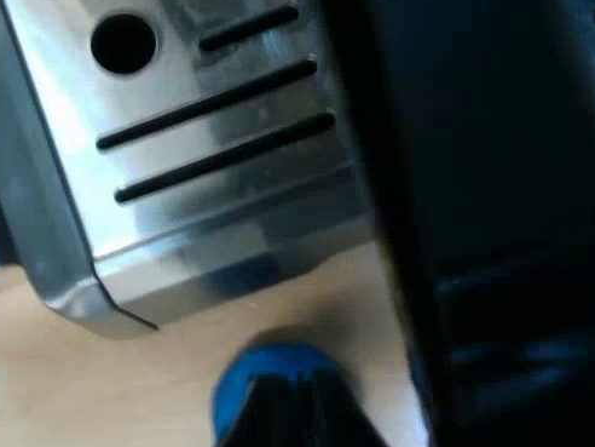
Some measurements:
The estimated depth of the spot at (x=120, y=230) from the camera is 207 mm.
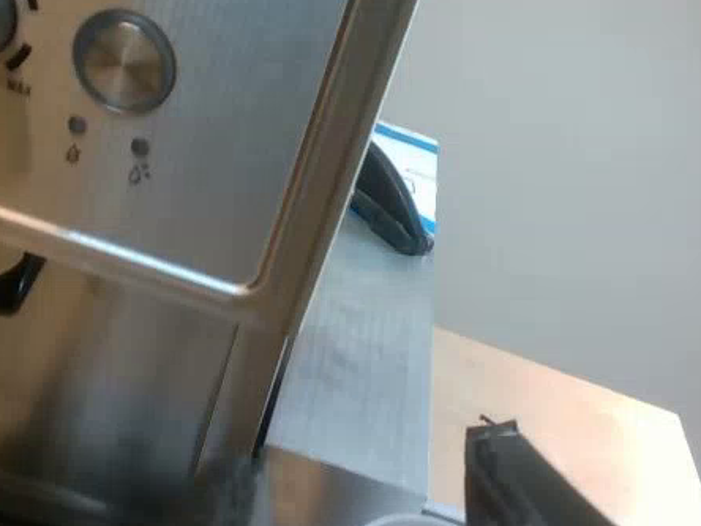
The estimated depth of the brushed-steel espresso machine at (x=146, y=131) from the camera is 196 mm.
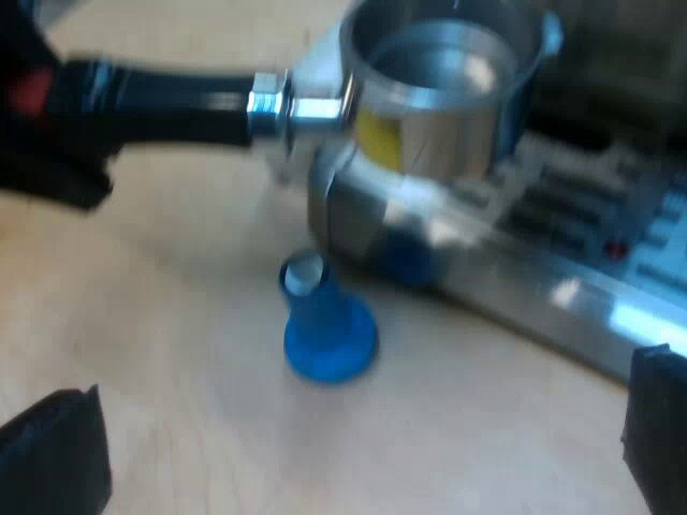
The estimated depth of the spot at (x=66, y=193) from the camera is 246 mm.
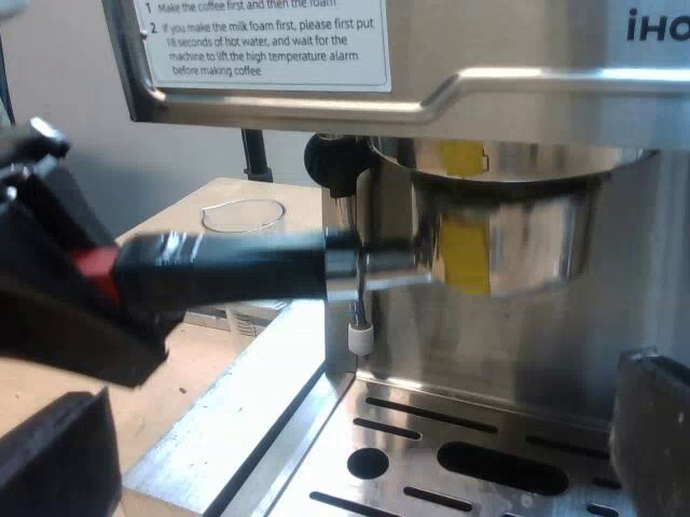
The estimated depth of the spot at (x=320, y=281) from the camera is 232 mm.
